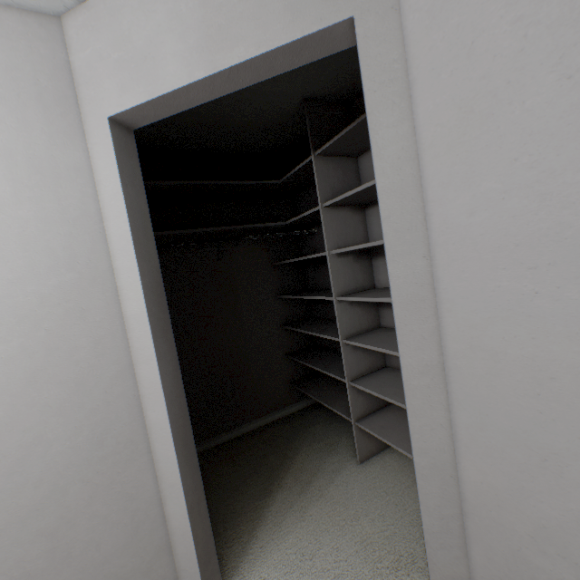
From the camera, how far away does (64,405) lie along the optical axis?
1079 millimetres

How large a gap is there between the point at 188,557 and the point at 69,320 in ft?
3.62

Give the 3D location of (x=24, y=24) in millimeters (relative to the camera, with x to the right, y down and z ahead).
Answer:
(-946, -946, 1031)

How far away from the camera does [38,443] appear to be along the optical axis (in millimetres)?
1043

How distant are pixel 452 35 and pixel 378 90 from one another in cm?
19

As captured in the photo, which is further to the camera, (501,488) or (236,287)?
(236,287)

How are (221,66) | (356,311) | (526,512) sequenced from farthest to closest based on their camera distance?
(356,311), (221,66), (526,512)

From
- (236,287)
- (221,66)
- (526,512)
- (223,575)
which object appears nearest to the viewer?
(526,512)

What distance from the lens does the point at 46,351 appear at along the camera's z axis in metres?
1.06

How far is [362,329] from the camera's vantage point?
6.77ft

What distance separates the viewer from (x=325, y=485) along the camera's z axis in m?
1.91

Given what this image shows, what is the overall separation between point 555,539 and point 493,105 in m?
0.99

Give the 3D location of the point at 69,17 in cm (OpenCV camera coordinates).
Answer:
(-81, -101, 107)

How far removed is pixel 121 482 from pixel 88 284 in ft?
2.63

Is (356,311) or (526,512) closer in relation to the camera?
(526,512)

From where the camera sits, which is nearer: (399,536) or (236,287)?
(399,536)

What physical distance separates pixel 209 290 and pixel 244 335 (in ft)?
1.73

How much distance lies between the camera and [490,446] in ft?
2.51

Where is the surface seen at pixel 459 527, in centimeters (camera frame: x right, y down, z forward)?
(52, 73, 89)

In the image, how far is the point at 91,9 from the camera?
104 cm

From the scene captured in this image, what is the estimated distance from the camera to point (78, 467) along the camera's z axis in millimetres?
1097

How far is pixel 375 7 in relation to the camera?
0.78m

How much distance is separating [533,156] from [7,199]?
153cm
